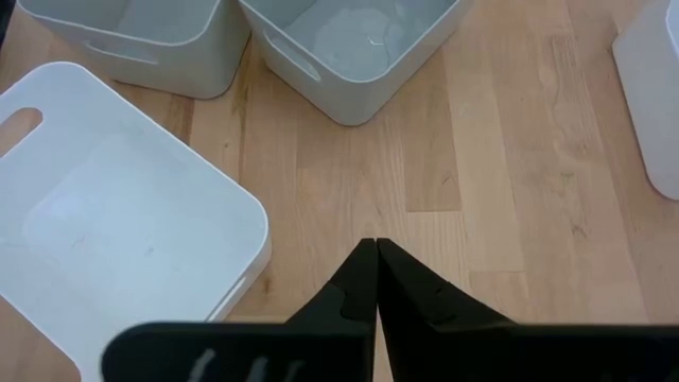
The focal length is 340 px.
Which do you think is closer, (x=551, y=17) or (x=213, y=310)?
(x=213, y=310)

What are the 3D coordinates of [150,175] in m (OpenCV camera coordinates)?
(-0.160, -0.014, 0.286)

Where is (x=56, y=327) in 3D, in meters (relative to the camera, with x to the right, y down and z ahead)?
(-0.171, 0.081, 0.205)

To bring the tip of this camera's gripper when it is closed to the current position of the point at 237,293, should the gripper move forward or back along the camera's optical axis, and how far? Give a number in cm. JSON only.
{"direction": "forward", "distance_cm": 10.7}

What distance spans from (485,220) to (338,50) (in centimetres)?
20.4

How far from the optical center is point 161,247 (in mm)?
269

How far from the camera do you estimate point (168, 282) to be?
0.260 m

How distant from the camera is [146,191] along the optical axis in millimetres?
282

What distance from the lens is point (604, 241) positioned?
0.285 meters

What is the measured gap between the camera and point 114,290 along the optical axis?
257mm

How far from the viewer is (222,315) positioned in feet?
0.718

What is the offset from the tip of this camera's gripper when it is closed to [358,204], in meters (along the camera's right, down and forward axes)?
(0.002, -0.009, 0.178)

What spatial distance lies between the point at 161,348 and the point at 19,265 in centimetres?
28.5

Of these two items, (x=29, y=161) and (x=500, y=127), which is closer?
(x=29, y=161)

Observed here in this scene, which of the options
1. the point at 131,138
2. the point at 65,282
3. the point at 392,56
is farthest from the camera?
the point at 392,56

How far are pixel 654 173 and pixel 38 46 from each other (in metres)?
0.568

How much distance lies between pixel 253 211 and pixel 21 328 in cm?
21.4

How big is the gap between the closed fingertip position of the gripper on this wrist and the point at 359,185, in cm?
18.4

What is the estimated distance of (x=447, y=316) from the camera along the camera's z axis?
60mm

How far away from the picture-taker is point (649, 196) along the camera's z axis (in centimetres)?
29.8

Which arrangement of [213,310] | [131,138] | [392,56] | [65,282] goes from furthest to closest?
[392,56]
[131,138]
[65,282]
[213,310]

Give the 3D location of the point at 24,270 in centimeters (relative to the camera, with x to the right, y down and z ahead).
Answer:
(-21.7, 5.3, 23.4)

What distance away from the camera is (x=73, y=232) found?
26.8 cm

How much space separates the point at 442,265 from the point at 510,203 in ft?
0.267

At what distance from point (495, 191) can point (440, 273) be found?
0.283 feet

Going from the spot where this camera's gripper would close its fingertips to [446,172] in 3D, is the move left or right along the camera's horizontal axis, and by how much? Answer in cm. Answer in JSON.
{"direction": "right", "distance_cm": 7.9}

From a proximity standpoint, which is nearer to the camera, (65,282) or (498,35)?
(65,282)
